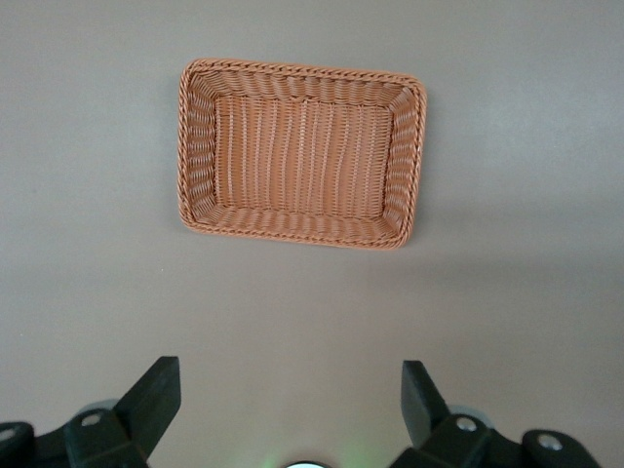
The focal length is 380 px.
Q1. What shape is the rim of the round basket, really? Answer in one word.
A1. Rectangular

Q2. I want to know how far the spot at (507, 323) is from pixel (247, 206).
A2. 47.3 cm.

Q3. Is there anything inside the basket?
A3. No, it's empty.

Q4. In this picture, how far from the camera is the brown basket at (196, 157)?
A4. 56.8 cm.

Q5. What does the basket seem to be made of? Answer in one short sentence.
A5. It seems to be made of woven wicker or a similar material.

